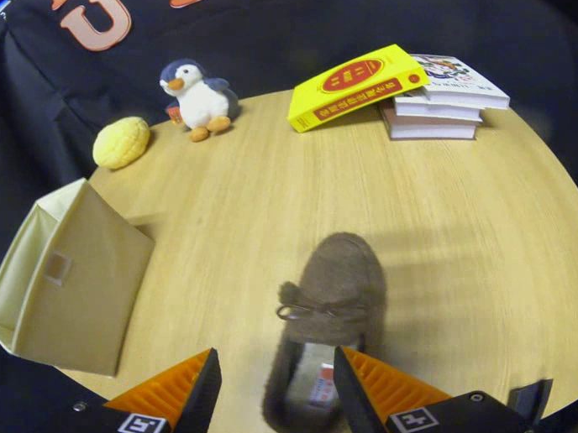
> Tell me how far it is between the fuzzy brown slipper-style shoe @ (326, 324) and the point at (235, 122).
1. 93 cm
2. 56 cm
3. 34 cm
2.
> Give the depth of the point at (428, 258) relative to the camera.
1. 6 cm
2. 27 cm
3. 13 cm
4. 3 cm
2.
> Ranking the fuzzy brown slipper-style shoe @ (326, 324) and the point at (235, 122) by distance from the camera, which comes out farther?
1. the fuzzy brown slipper-style shoe @ (326, 324)
2. the point at (235, 122)
2.
